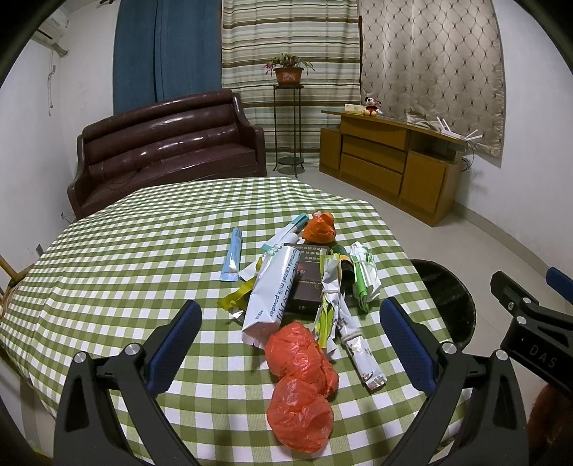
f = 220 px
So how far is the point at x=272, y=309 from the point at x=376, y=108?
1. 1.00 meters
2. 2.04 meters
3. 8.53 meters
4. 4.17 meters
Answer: 2. 2.04 meters
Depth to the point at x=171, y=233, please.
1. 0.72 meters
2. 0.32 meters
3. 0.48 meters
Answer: 2. 0.32 meters
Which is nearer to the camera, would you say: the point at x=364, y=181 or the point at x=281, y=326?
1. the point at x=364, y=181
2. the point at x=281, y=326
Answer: 2. the point at x=281, y=326
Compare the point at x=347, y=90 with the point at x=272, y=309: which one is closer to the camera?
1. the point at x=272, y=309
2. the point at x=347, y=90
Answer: 1. the point at x=272, y=309
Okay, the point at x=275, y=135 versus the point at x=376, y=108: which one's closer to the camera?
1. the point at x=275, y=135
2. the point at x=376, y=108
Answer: 2. the point at x=376, y=108
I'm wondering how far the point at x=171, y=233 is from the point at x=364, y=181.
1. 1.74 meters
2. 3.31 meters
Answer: 1. 1.74 meters
